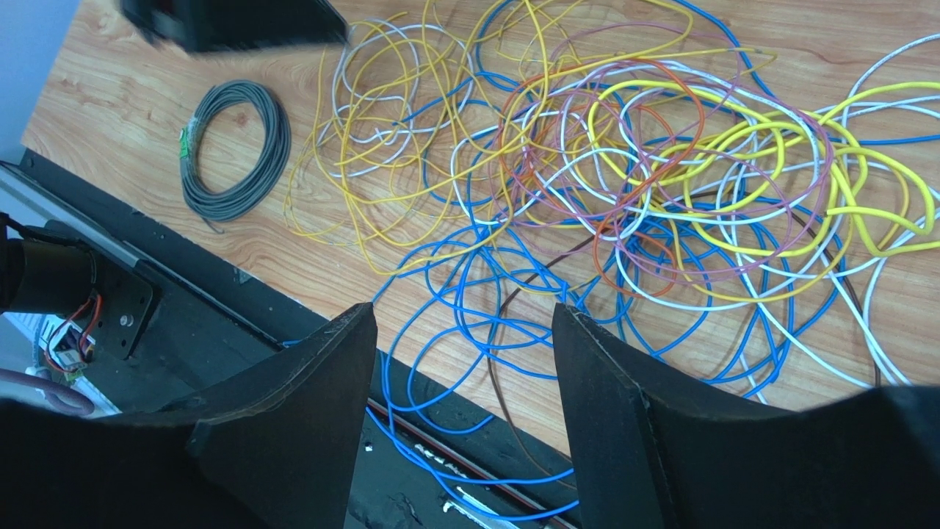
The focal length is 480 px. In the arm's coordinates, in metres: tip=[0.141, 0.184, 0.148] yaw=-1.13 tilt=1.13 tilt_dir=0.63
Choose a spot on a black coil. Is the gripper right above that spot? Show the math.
Black coil: at (234, 149)
Where the gripper would land: (555, 339)
Offset right in the image ≈ -0.271 m
Offset up in the image ≈ 0.169 m
Image right, in the arm's axes = (cos(yaw), sin(yaw)) = (cos(-1.13), sin(-1.13)) = (0.427, -0.904)
Image up, in the arm's axes = (-sin(yaw), cos(yaw)) = (0.904, 0.427)
Move = offset right × image right + offset up × image up = -0.271 × (0.427, -0.904) + 0.169 × (0.904, 0.427) = (0.037, 0.317) m
Target = tip + move = (0.141, 0.184) + (0.037, 0.317) = (0.178, 0.501) m
Length of the move = √(0.037² + 0.317²) = 0.319 m
Lined up (within 0.02 m)? 0.319 ≥ 0.02, so no
